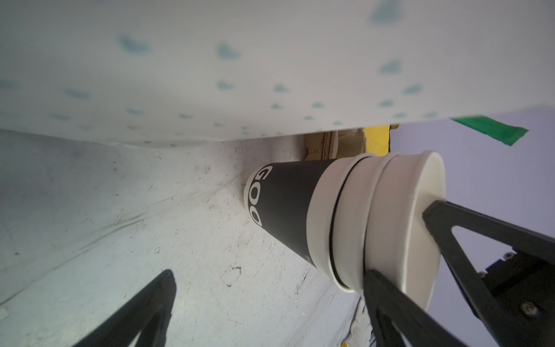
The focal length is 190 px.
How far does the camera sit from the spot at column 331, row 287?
376 millimetres

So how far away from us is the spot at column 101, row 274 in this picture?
130 millimetres

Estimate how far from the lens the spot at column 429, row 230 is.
132 millimetres

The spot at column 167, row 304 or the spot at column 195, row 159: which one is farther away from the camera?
the spot at column 195, row 159

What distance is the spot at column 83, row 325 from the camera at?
125 millimetres

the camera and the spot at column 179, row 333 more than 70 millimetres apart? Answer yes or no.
yes

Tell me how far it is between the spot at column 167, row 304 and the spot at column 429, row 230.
162 millimetres

